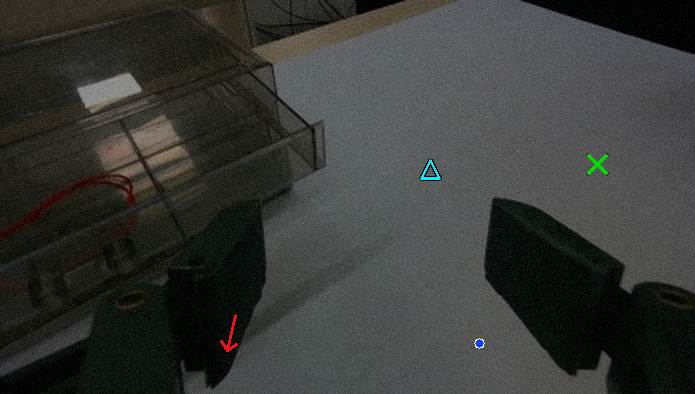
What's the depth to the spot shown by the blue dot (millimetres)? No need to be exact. 199 mm
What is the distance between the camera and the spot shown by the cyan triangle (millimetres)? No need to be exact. 295 mm
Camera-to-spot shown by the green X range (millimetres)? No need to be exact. 301 mm
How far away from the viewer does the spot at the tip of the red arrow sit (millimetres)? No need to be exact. 71 mm
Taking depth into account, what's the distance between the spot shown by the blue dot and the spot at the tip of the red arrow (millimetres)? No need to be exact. 169 mm
